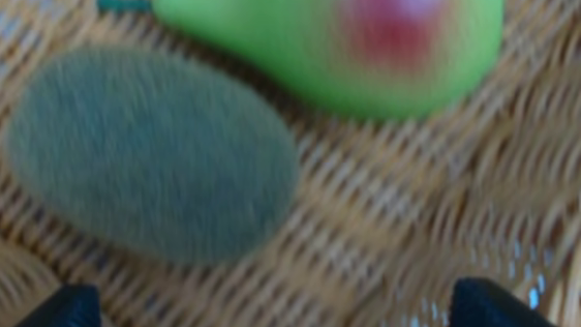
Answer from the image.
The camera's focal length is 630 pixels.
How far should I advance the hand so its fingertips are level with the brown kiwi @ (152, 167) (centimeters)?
3.2 cm
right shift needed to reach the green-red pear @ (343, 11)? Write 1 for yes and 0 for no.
1
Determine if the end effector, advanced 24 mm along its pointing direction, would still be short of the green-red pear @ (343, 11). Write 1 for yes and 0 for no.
1
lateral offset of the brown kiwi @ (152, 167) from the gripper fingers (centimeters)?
Left 2.7 cm
